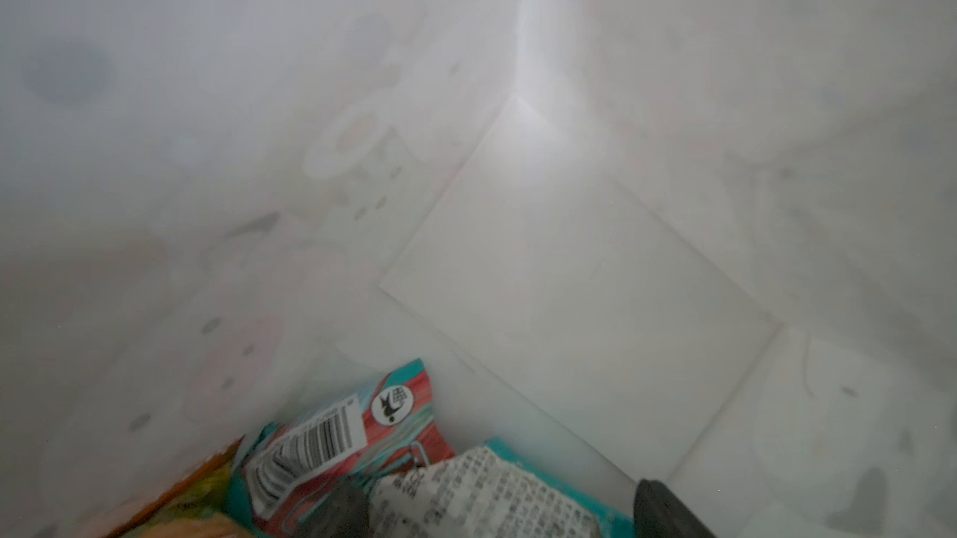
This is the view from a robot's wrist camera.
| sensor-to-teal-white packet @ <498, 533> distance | 8.8 cm |
